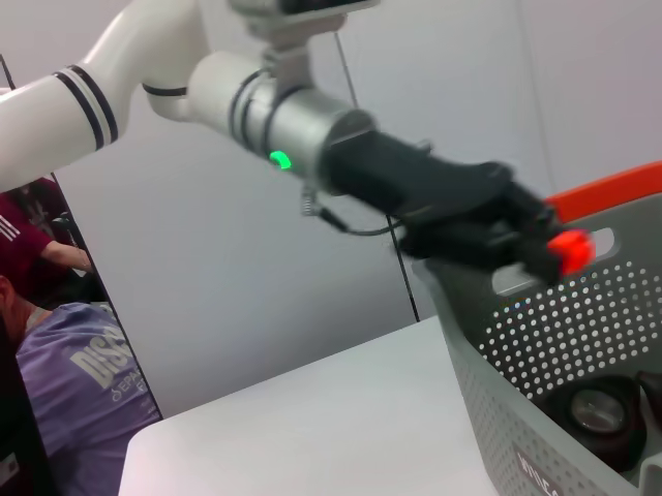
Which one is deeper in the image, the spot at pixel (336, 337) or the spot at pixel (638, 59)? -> spot at pixel (336, 337)
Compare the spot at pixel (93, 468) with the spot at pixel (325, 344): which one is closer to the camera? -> spot at pixel (325, 344)
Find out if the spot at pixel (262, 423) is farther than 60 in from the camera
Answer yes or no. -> no
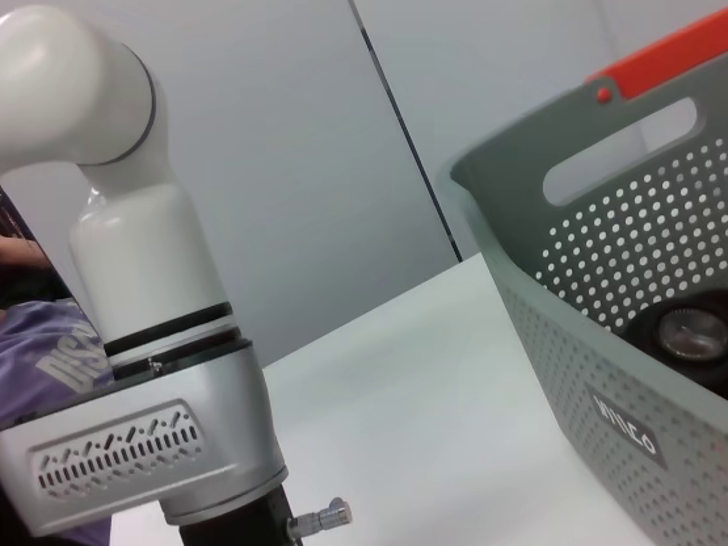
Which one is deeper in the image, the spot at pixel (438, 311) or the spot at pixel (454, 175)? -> spot at pixel (438, 311)
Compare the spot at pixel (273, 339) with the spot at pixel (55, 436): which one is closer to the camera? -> spot at pixel (55, 436)
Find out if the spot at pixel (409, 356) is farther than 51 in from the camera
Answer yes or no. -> no
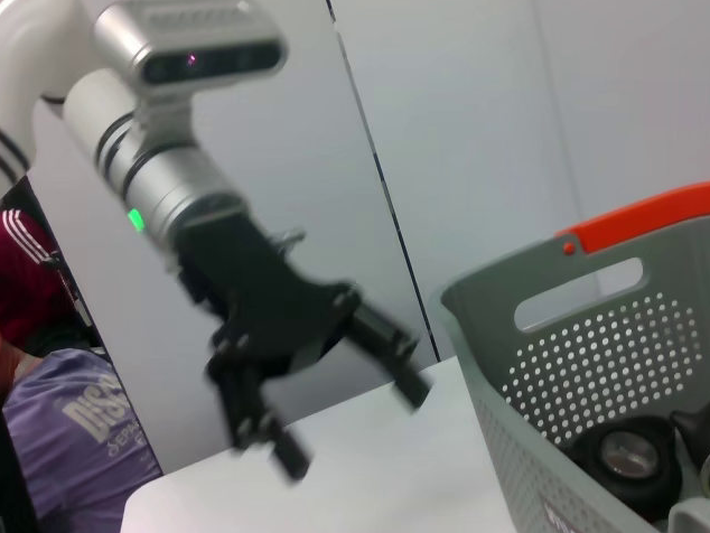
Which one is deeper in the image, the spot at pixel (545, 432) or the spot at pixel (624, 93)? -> spot at pixel (624, 93)
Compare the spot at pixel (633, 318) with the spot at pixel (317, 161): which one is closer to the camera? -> spot at pixel (633, 318)
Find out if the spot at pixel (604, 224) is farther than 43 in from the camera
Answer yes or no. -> no
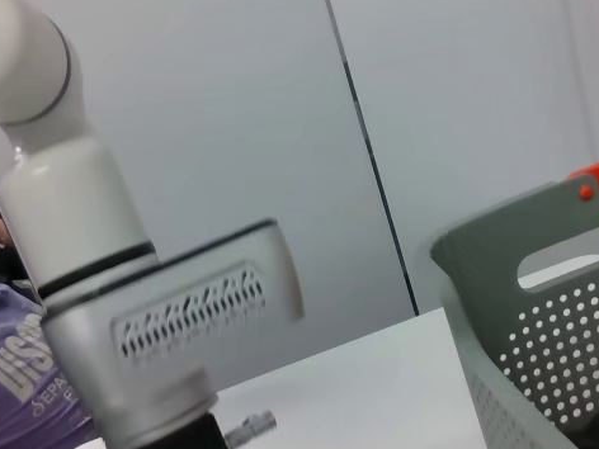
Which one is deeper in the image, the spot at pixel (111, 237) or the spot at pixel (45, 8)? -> spot at pixel (45, 8)
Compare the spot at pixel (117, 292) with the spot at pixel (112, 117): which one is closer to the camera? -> spot at pixel (117, 292)
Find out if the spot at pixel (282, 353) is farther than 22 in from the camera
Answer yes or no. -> yes
